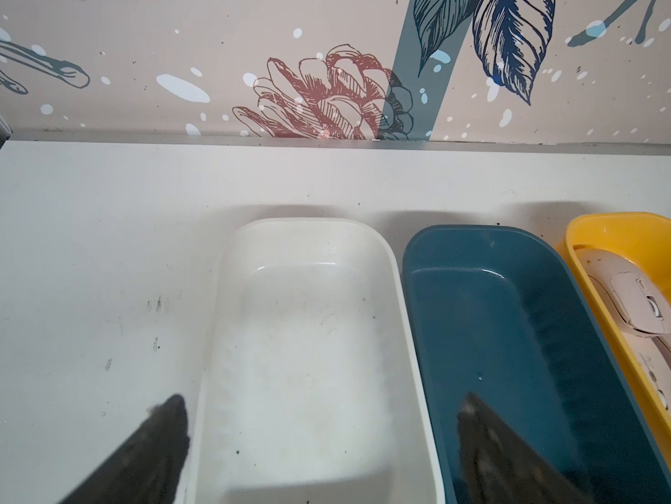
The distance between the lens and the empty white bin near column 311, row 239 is 12.5 inches.
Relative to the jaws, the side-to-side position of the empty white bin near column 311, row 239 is 0.4 inches to the left.
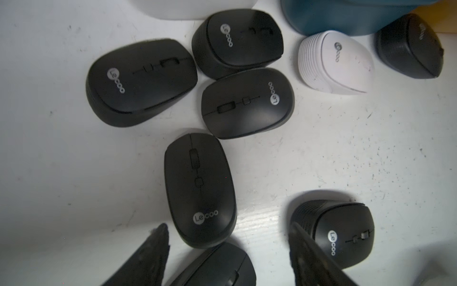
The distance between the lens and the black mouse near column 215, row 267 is 5.7 inches.
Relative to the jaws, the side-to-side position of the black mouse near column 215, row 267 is 0.4 inches to the left.
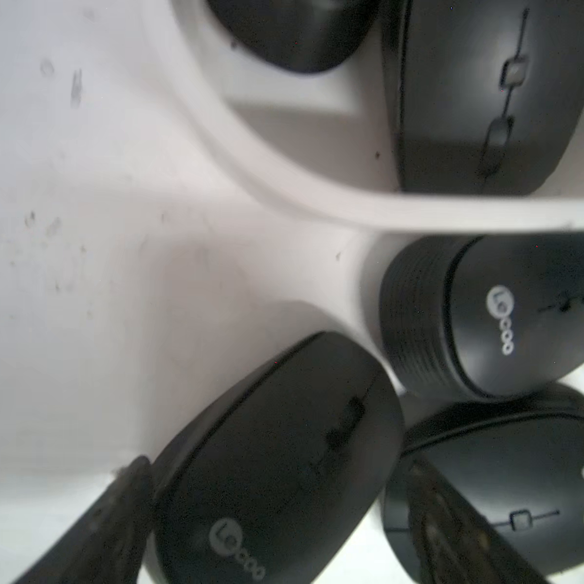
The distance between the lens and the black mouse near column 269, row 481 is 3.7 inches.
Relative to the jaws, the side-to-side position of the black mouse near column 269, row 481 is 0.1 inches to the left.
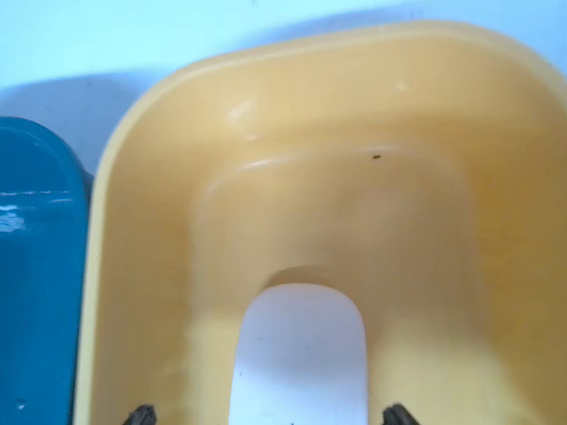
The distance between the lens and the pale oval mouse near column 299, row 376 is 5.3 inches.
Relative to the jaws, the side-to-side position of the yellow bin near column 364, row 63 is 1.3 inches to the right.
